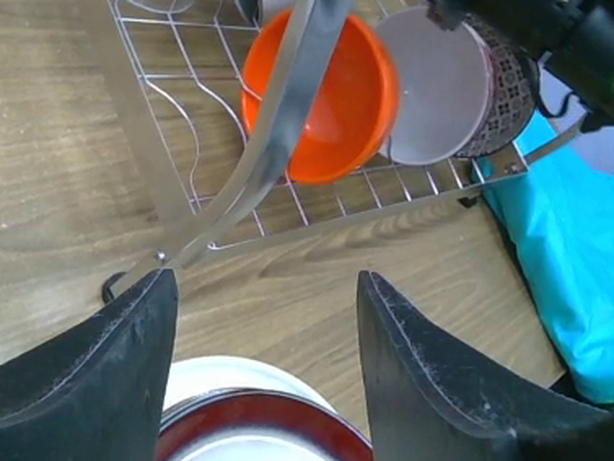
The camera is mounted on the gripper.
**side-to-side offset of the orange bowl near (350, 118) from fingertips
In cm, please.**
right: 4.2 centimetres

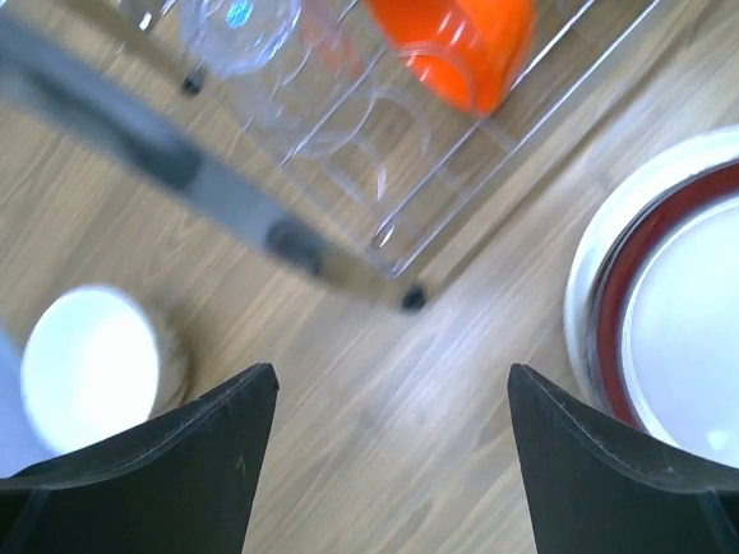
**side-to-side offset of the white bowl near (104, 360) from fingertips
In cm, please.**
left: 23.5 centimetres

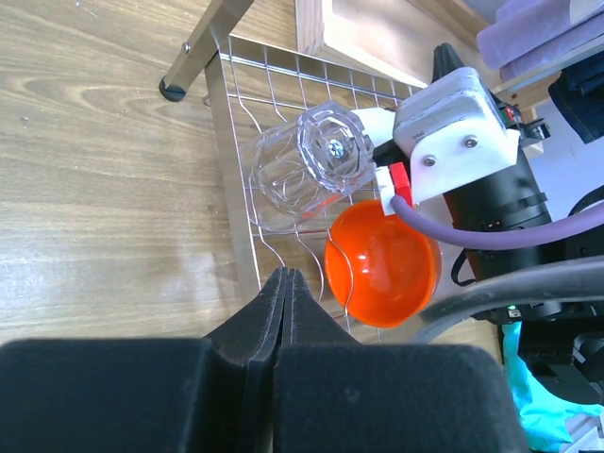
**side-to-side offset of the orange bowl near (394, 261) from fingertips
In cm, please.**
right: 9.0 centimetres

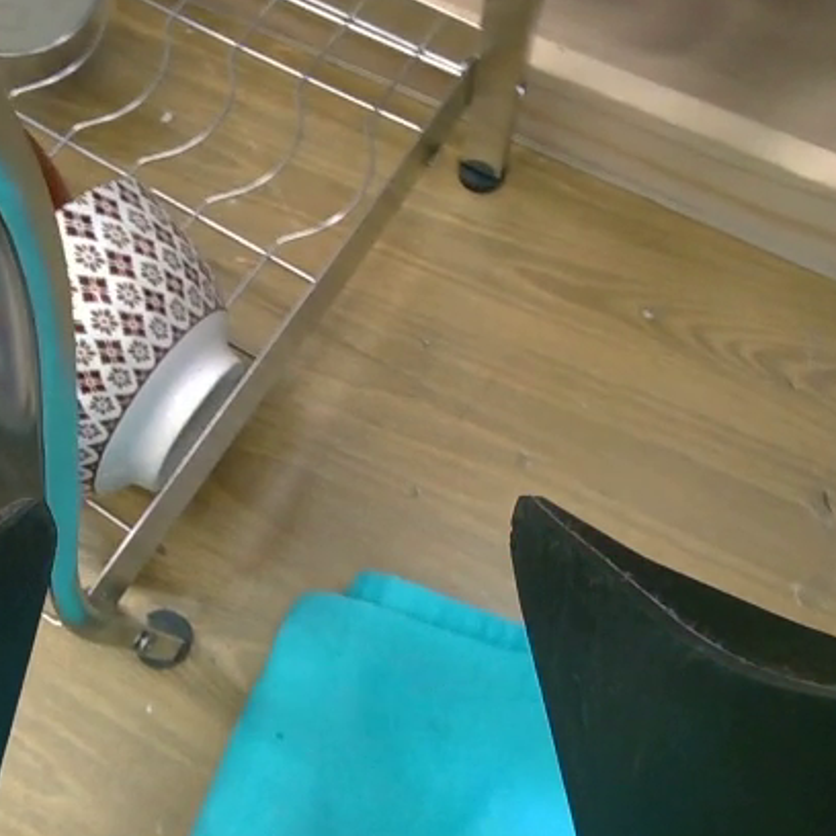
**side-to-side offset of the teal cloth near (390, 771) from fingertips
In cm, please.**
right: 3.2 centimetres

